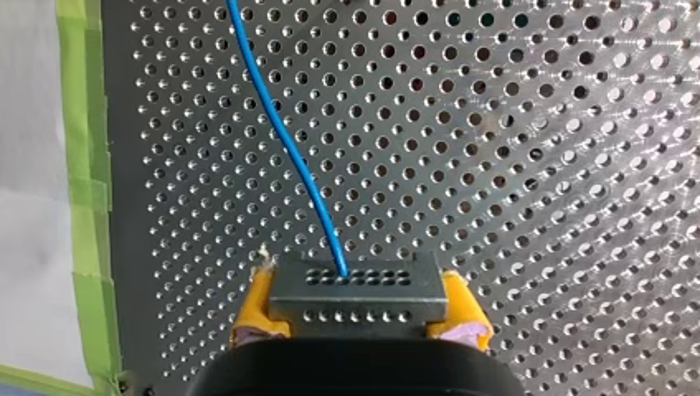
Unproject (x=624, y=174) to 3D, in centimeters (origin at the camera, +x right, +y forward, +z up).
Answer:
(16.5, 30.2, 2.3)

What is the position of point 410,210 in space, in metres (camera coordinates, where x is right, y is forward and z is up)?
(0.040, 0.344, 0.001)

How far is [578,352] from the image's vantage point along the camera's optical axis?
0.338 metres

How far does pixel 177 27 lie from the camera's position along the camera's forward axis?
35.4cm

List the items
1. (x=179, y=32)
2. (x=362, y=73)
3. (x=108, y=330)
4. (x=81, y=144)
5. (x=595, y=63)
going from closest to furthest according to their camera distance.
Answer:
(x=595, y=63)
(x=362, y=73)
(x=179, y=32)
(x=81, y=144)
(x=108, y=330)

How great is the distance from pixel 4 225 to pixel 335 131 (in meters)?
0.332

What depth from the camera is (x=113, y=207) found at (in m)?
0.411

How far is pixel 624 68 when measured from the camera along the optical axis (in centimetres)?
28.7

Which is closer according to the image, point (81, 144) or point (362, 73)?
point (362, 73)

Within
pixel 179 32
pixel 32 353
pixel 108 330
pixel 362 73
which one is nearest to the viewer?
pixel 362 73

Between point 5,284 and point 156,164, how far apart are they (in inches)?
8.72

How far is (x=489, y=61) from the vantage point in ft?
1.002

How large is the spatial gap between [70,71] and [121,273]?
0.549ft

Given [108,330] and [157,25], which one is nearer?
[157,25]

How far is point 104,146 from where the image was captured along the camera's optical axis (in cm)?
39.6

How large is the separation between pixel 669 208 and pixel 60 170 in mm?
449

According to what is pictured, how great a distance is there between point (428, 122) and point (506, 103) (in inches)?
1.93

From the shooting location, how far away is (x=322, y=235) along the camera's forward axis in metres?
0.368

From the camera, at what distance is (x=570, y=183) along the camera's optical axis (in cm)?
31.2

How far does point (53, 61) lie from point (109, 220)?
131mm

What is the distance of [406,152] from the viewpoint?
334 mm

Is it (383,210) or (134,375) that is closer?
(383,210)

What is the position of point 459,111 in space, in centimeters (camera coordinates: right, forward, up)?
(6.9, 31.8, 6.4)
